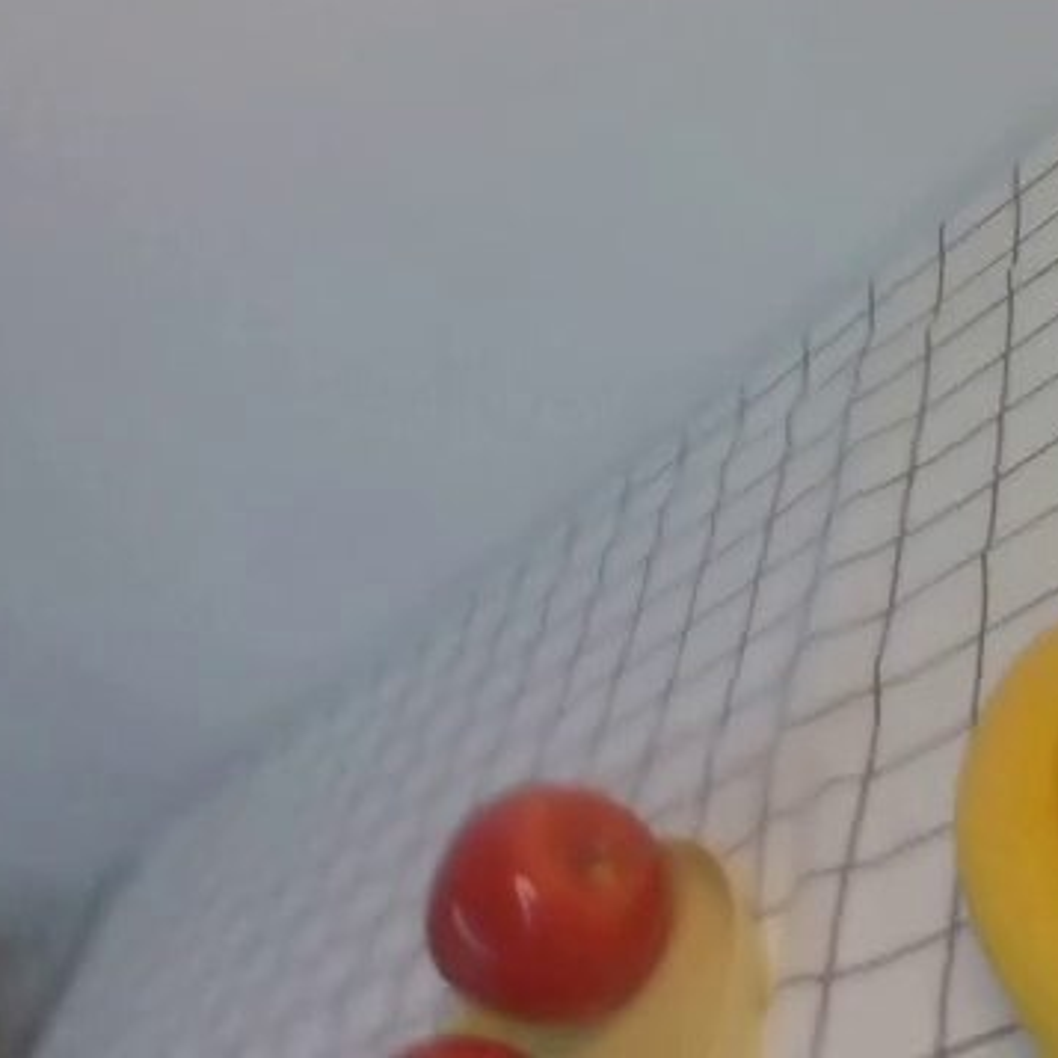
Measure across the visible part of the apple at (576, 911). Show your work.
Real size ~ 7.9 cm
Edge pixels: (439, 866), (664, 941)
Size in pixels = sqrt((664 - 439)**2 + (941 - 866)**2) = 237 px
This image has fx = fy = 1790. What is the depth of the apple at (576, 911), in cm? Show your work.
Distance from the camera = focal length * real size / size in pixels = 1790 * 7.9 / 237 = 59.7 cm
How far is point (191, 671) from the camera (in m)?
1.086
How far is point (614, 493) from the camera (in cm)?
101.2
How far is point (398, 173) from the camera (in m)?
0.876
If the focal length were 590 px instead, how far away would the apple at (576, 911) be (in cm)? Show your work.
Distance from the camera = focal length * real size / size in pixels = 590 * 7.9 / 237 = 19.7 cm
